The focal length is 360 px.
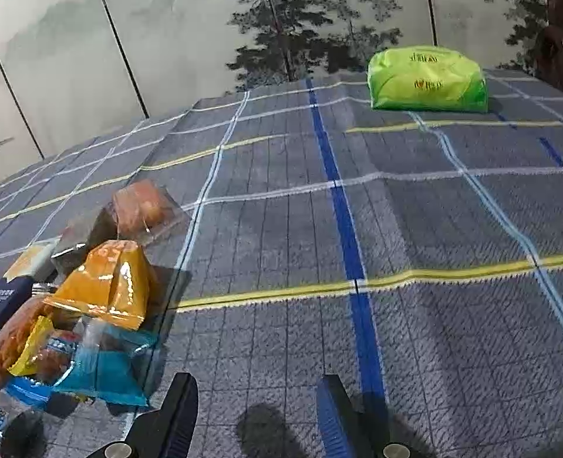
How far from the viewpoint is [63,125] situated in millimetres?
1146

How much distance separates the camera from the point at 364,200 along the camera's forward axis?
0.241 metres

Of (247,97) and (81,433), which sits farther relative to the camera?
(247,97)

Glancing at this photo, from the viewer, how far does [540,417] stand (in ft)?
0.328

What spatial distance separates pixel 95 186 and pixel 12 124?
1.192 m

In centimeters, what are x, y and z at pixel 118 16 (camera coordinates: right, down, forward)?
(-49.5, -70.9, 93.6)

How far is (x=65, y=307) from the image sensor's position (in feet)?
0.576

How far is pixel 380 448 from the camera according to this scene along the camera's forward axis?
2.96 inches

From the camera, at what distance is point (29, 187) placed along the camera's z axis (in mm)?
519

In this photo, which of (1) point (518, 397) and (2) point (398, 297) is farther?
(2) point (398, 297)

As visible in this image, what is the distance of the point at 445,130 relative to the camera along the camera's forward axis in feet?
1.055

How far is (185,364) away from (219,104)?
1.645 feet

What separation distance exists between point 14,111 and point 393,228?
1.498 metres

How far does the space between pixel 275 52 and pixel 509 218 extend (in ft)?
3.231

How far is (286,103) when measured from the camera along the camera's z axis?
0.485 m

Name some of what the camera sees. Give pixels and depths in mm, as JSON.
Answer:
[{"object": "painted folding screen", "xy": [195, 9], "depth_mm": 935}, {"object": "pouch", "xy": [110, 279], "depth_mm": 179}]

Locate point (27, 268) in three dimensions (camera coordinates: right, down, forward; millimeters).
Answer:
(-208, 25, 243)
